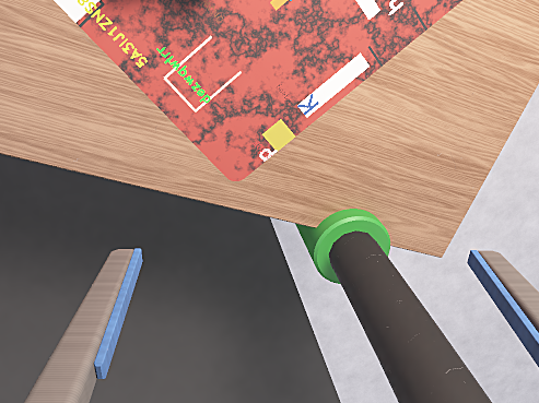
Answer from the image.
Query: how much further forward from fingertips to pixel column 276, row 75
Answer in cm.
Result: 33.0
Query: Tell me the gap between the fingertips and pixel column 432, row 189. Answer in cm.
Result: 43.8
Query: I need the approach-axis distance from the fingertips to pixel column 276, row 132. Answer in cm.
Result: 32.7
